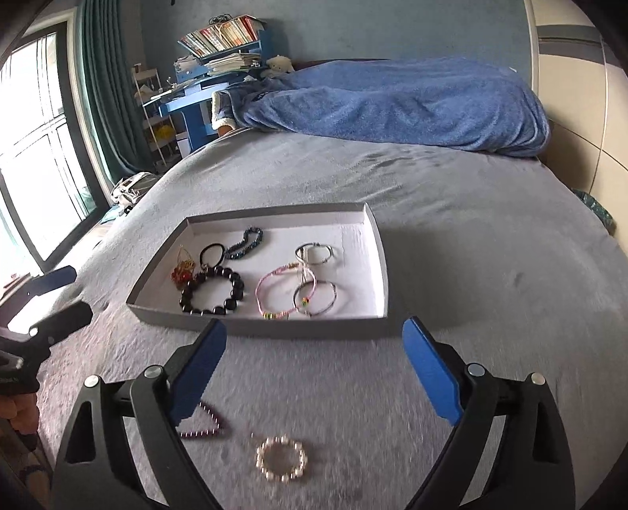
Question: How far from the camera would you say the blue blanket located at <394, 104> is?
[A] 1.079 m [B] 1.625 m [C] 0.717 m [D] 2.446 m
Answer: [C]

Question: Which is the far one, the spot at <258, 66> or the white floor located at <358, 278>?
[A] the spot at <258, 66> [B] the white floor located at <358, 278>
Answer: [A]

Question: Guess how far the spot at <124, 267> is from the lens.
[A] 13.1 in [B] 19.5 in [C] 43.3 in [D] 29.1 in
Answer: [A]

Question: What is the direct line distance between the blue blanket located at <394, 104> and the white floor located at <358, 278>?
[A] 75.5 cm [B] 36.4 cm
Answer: [A]

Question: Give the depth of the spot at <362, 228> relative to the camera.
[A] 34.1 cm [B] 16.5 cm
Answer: [A]

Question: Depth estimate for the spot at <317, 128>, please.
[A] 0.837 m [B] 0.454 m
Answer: [A]

